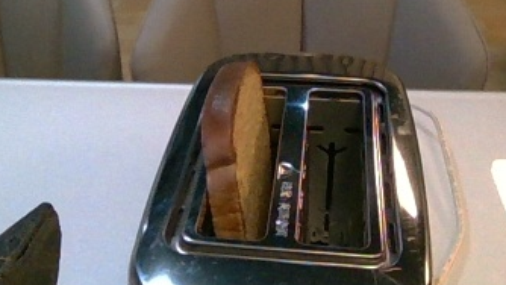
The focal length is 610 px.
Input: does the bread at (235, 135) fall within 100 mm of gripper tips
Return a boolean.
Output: false
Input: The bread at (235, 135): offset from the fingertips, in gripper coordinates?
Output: 21 mm to the left, then 119 mm down, then 204 mm forward
